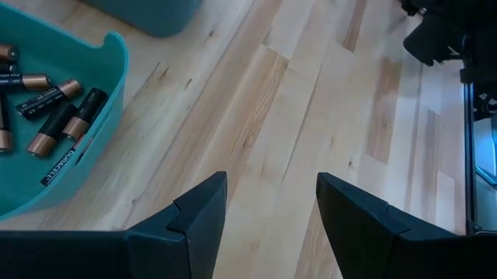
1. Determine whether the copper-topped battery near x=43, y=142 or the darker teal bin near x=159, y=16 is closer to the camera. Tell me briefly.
The copper-topped battery, it seems.
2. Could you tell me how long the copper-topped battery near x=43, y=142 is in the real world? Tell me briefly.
1.9 in, roughly.
